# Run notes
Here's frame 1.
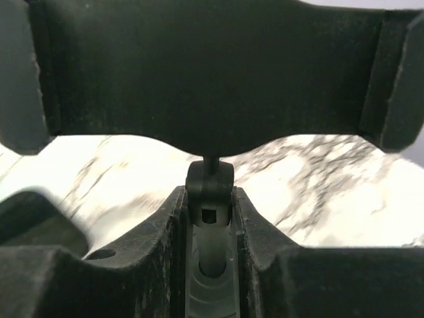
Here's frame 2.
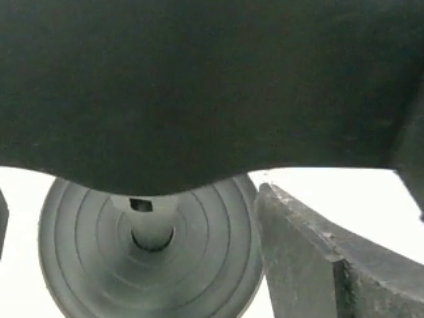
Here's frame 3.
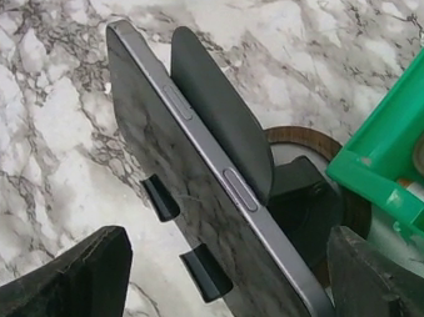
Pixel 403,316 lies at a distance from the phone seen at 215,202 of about 92 mm.
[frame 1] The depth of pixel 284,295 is 37 mm.
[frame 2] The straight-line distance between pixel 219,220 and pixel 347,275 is 174 mm.
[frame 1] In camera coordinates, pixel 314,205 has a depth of 309 mm.
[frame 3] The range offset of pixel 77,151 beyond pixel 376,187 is 159 mm.
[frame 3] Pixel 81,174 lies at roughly 332 mm from the camera.
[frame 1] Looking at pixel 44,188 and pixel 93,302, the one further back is pixel 44,188.
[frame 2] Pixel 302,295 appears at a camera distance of 107 mm.
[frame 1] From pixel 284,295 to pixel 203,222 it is 94 mm.
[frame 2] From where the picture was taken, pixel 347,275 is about 86 mm away.
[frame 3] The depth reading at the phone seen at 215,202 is 164 mm.
